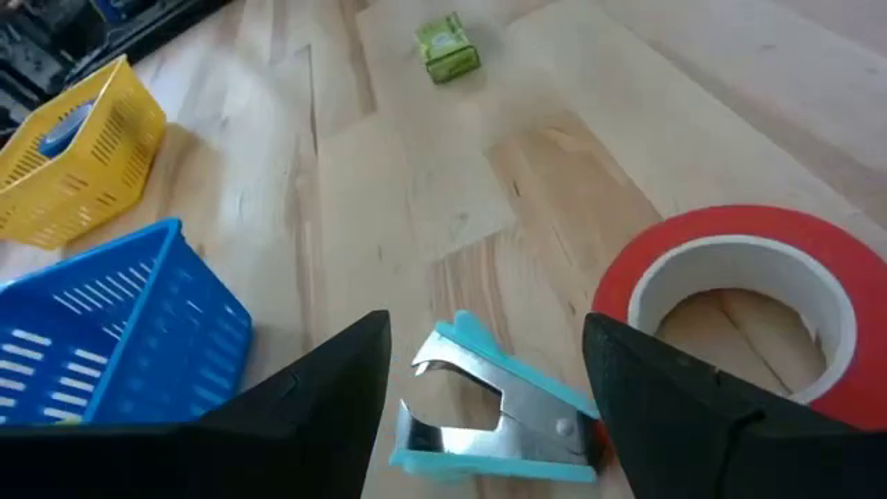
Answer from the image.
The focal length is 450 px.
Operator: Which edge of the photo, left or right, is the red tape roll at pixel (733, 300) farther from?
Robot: left
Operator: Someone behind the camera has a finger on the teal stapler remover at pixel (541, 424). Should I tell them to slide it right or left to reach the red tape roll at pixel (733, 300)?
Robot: right
